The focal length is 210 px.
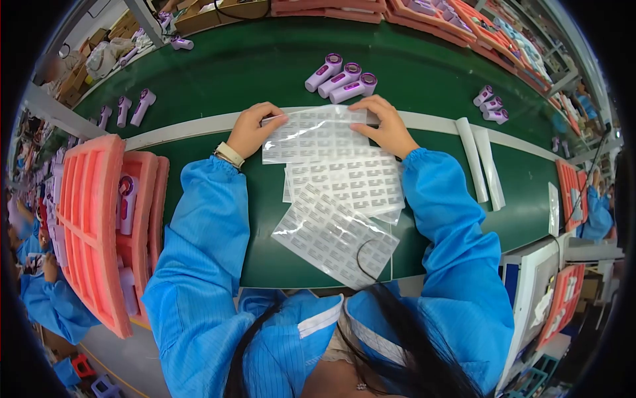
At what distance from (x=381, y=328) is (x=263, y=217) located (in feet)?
0.829

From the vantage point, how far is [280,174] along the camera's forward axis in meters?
0.351

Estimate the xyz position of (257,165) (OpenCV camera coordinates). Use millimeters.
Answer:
(-109, -66, 349)

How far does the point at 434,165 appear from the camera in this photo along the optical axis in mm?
289

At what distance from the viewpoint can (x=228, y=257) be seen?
301mm

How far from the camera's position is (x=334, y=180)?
0.353 m

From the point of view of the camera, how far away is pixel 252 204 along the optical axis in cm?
34.1

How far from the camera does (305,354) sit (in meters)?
0.154

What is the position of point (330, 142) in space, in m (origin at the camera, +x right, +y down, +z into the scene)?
(0.022, -0.109, 0.360)

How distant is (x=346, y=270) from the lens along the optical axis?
1.095ft

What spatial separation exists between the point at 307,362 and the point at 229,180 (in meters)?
0.277

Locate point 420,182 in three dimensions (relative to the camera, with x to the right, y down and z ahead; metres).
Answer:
(0.160, -0.031, 0.292)

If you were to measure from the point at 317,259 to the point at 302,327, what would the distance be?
0.532 ft

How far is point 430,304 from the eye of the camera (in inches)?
7.54

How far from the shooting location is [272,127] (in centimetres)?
32.2

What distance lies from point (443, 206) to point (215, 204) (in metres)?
0.357
